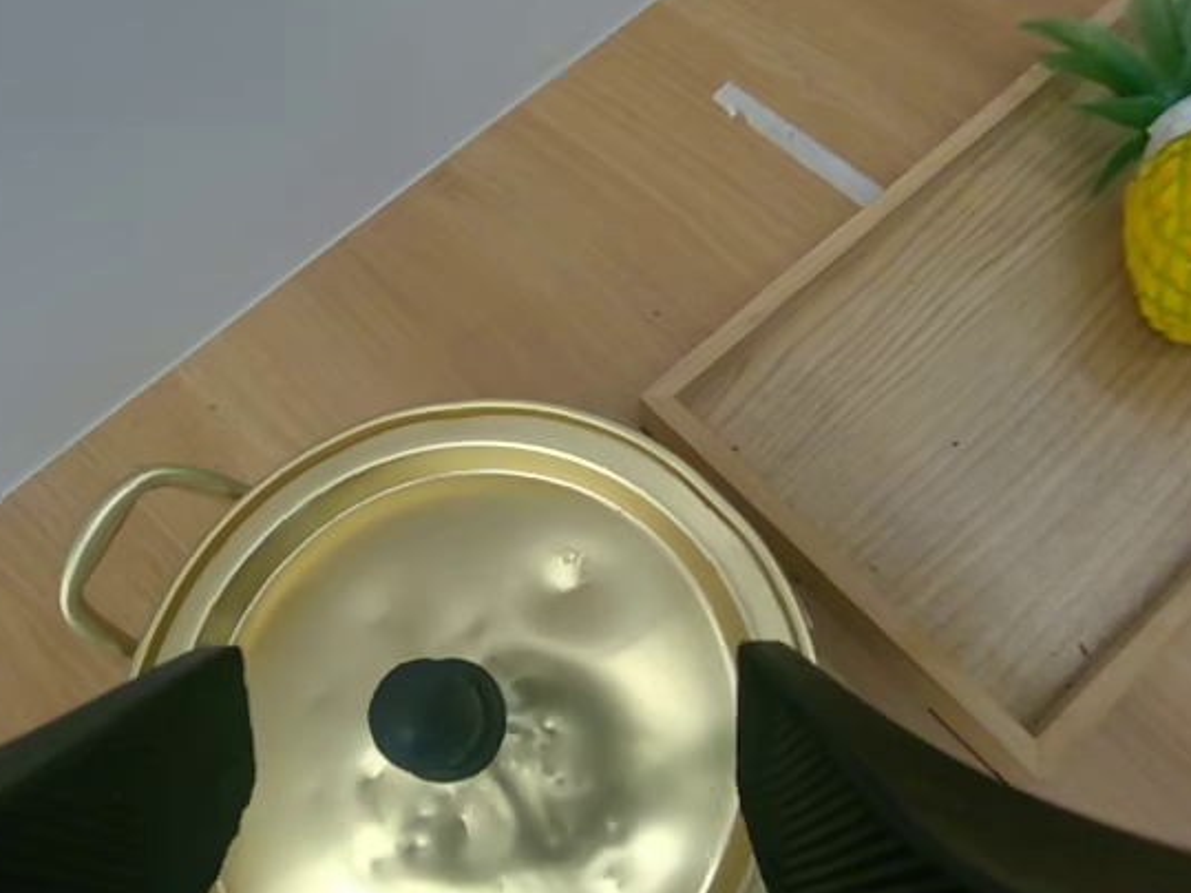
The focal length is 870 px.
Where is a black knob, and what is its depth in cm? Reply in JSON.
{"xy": [438, 710], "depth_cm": 18.0}
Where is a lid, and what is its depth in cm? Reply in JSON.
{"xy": [551, 849], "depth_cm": 19.1}
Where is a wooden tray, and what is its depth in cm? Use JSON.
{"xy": [949, 418], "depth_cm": 28.5}
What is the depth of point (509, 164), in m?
0.36
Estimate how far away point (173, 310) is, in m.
0.32
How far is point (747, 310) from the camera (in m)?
0.29
